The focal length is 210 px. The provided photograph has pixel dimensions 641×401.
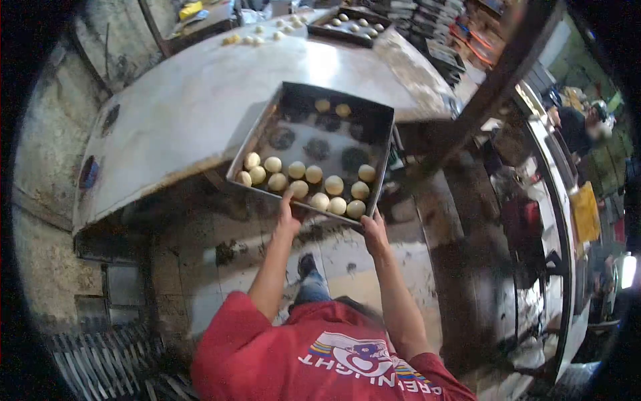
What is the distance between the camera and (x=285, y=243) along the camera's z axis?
48.4cm

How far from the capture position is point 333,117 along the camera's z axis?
0.652 meters

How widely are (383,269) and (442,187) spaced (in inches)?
51.21

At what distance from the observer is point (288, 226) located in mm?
499

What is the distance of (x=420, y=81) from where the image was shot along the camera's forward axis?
748 mm

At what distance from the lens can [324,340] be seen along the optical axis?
0.905 ft

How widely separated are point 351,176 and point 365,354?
1.573 ft

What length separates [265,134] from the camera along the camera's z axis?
665 mm

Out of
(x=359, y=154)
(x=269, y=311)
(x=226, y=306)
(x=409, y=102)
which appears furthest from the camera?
(x=409, y=102)

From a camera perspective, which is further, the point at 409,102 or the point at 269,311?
the point at 409,102

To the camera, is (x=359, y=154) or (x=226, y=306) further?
(x=359, y=154)

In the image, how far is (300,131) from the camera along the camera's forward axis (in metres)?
0.658

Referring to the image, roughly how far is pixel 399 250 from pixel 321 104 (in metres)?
1.178

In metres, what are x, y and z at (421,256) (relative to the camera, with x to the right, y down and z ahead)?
(0.730, 0.386, 1.408)

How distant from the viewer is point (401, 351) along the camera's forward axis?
0.333 meters

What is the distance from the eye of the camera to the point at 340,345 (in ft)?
0.867

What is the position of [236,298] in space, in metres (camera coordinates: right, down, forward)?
(-0.163, 0.169, 0.319)

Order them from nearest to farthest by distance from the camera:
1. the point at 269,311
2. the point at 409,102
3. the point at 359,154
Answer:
the point at 269,311
the point at 359,154
the point at 409,102

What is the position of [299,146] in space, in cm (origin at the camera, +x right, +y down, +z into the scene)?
(-8.5, -19.1, 64.4)

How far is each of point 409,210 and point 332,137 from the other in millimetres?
1077

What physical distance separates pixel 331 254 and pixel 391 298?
1.044 meters

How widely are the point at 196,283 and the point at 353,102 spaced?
1686mm
